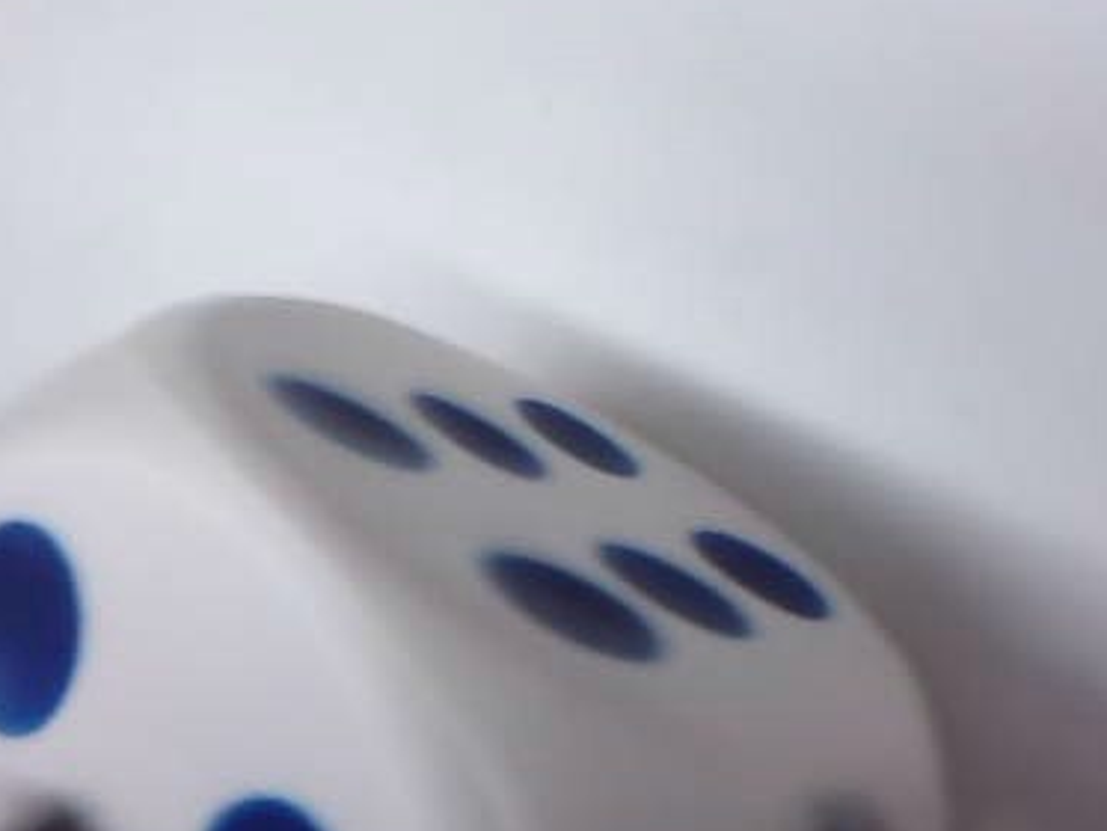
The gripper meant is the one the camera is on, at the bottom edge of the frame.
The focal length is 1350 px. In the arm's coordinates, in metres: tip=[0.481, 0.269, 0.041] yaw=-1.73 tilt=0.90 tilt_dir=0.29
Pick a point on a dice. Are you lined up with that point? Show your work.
Dice: pixel (345, 684)
Going straight down, the gripper lands at: (442, 817)
Offset right in the picture ≈ 0.001 m
Offset up in the picture ≈ 0.009 m
Picture right, in the arm's axes = (cos(yaw), sin(yaw)) = (cos(-1.73), sin(-1.73)) = (-0.159, -0.987)
Picture up, in the arm's axes = (-sin(yaw), cos(yaw)) = (0.987, -0.159)
Move = offset right × picture right + offset up × picture up = 0.001 × (-0.159, -0.987) + 0.009 × (0.987, -0.159) = (0.009, -0.002) m
Goal = tip + move = (0.481, 0.269) + (0.009, -0.002) = (0.490, 0.267) m
Distance to move = √(0.009² + (-0.002)²) = 0.009 m
Lined up (within 0.02 m)? 0.009 < 0.02, so yes
